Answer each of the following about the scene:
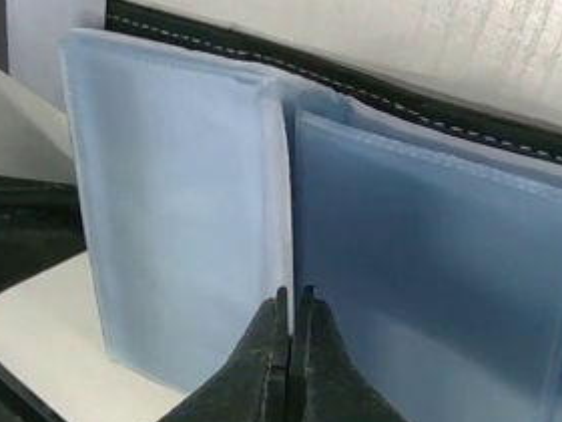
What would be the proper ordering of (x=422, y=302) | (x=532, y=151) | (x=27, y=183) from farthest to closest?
1. (x=27, y=183)
2. (x=422, y=302)
3. (x=532, y=151)

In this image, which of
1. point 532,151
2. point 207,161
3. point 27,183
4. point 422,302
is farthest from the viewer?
point 27,183

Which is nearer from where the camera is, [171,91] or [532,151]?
[532,151]

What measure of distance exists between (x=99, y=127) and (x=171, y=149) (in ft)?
0.070

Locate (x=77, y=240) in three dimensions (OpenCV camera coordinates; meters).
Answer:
(-0.054, 0.008, 0.214)

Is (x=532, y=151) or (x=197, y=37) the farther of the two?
(x=197, y=37)

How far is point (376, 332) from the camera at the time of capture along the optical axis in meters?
0.160

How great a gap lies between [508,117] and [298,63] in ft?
0.144

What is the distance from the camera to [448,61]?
5.27 inches

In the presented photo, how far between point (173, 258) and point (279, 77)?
0.195ft

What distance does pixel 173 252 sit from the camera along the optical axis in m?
0.191

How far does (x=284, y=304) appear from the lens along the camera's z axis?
0.140 m

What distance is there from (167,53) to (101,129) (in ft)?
0.097

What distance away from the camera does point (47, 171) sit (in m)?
0.232

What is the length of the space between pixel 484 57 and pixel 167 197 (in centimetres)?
8.4

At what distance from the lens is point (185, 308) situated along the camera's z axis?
7.80 inches

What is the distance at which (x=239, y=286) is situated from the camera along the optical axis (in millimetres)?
183

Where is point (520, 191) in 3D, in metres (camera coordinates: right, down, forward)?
(0.039, -0.003, 0.125)

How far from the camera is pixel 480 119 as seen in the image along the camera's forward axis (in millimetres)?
133

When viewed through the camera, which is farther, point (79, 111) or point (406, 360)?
point (79, 111)

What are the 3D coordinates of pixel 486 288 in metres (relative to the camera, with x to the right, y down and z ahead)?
(0.037, 0.014, 0.138)

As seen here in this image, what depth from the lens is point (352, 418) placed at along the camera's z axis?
88 mm

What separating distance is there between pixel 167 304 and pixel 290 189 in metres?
0.061
